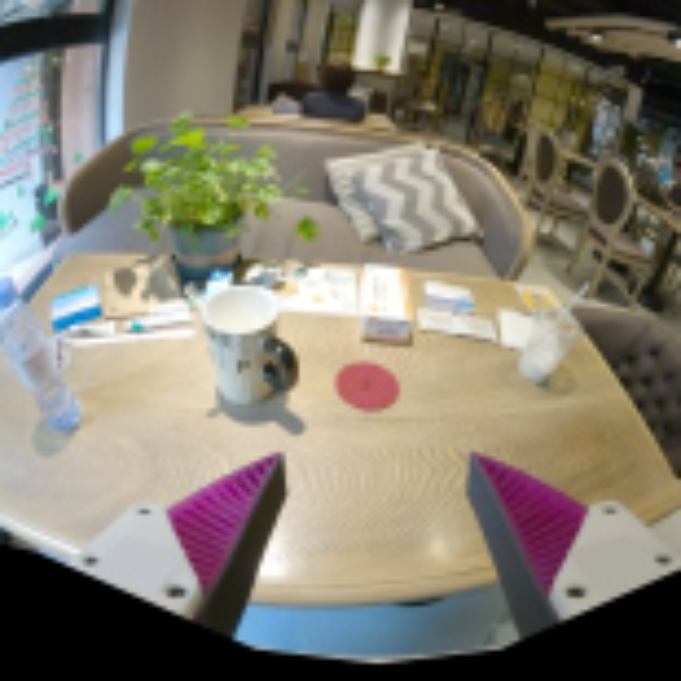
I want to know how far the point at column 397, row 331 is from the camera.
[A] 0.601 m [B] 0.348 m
A

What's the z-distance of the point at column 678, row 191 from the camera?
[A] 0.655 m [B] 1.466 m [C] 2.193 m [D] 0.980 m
C

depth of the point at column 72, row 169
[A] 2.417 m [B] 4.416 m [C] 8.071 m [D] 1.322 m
D

